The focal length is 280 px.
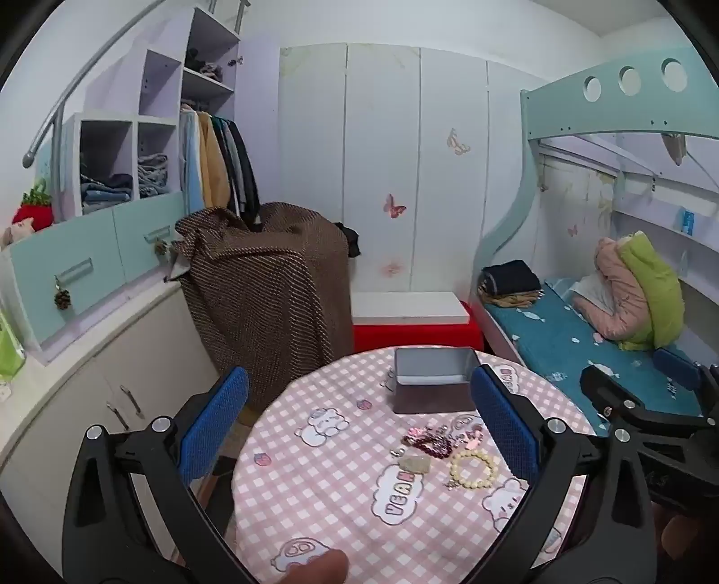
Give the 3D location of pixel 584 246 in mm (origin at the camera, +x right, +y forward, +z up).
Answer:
(1534, 1413, 290)

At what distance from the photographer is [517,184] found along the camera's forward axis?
132.2 cm

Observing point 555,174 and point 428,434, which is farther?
point 555,174

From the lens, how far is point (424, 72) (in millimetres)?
1115

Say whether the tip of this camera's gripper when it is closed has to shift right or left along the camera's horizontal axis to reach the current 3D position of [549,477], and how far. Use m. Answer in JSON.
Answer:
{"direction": "right", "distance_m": 0.046}

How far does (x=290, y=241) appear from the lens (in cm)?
87.8

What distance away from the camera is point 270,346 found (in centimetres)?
86.5

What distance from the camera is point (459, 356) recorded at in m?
0.46

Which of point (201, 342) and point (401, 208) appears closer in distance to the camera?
point (201, 342)

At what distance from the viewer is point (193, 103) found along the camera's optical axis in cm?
96.9

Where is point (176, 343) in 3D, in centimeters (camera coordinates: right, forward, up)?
(-59.7, 74.2, -17.8)

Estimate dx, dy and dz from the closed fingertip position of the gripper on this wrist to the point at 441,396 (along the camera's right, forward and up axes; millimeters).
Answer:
(123, 254, -129)

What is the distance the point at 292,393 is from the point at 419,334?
0.96 meters

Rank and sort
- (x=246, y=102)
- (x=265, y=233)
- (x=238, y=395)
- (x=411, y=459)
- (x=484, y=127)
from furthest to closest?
(x=484, y=127) > (x=246, y=102) > (x=265, y=233) > (x=411, y=459) > (x=238, y=395)

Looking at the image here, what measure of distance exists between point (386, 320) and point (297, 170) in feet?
3.00

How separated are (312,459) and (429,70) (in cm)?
167.7

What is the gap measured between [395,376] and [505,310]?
110.7cm

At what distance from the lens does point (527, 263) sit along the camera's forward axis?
1.50m

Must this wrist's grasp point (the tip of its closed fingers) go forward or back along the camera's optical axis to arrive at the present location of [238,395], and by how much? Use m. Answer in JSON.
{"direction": "back", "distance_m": 0.032}

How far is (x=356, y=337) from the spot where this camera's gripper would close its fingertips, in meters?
1.21

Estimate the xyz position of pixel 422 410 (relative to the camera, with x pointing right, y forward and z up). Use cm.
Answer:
(9.8, 40.0, -19.2)

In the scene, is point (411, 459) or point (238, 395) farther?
point (411, 459)

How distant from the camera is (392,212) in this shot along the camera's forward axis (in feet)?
4.73

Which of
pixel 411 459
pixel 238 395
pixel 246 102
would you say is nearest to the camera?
pixel 238 395

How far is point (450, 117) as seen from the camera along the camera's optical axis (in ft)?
3.98

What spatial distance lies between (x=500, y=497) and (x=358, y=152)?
1.47m

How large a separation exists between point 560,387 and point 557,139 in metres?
1.38
